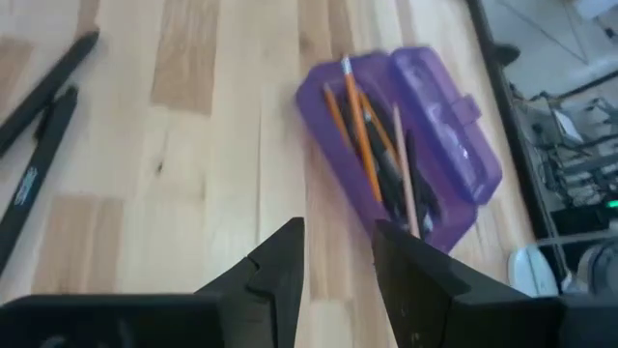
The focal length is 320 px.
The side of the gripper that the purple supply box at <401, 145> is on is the right.
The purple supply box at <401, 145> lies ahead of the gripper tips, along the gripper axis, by 24 centimeters.
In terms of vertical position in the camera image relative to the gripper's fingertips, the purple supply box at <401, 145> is further up.
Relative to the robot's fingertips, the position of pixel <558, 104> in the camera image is higher.
